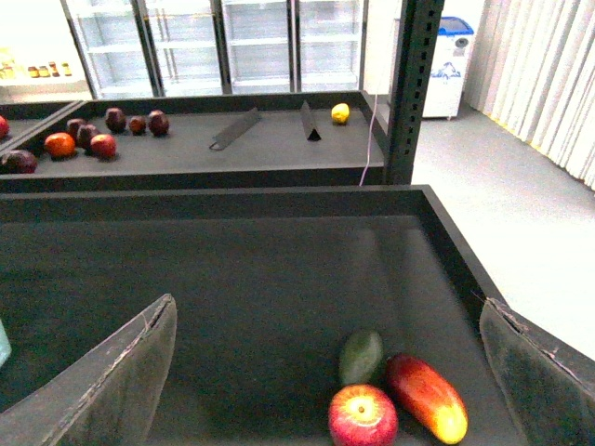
Input: With axes x right, y down, z forward, give the vector in mm that goes from the camera to the round red apple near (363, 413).
Output: (74, 212, 418)
